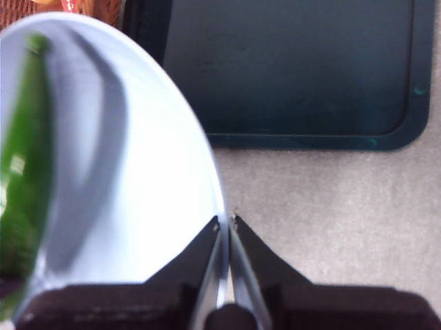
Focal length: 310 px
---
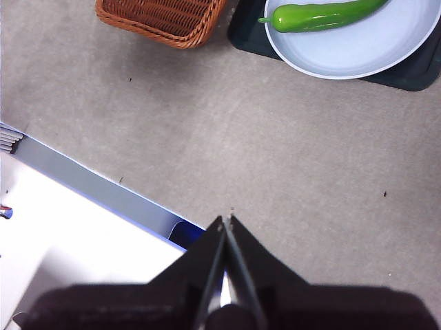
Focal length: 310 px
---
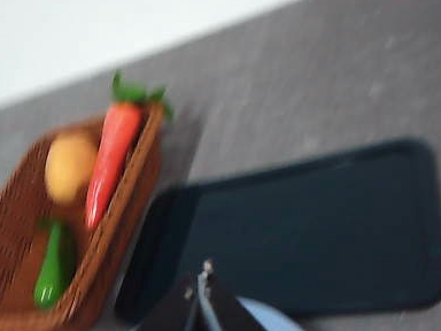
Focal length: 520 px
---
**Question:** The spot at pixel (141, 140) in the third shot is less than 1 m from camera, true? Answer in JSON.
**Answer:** {"value": true}

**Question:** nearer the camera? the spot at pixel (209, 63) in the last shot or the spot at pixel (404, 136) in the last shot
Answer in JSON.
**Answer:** {"value": "spot at pixel (404, 136) in the last shot"}

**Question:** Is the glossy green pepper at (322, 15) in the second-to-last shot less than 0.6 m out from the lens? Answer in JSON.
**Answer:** {"value": true}

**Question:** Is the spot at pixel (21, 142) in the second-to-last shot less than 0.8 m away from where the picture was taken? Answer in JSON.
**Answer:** {"value": true}

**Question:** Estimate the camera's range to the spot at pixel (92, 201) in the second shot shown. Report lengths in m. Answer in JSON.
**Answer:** {"value_m": 0.463}

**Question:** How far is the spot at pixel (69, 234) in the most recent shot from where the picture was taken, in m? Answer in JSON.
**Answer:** {"value_m": 0.520}

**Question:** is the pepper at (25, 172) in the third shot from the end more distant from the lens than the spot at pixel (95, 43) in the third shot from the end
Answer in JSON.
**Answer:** {"value": true}

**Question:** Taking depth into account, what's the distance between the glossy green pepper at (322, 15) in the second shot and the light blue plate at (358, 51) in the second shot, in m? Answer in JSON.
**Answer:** {"value_m": 0.062}

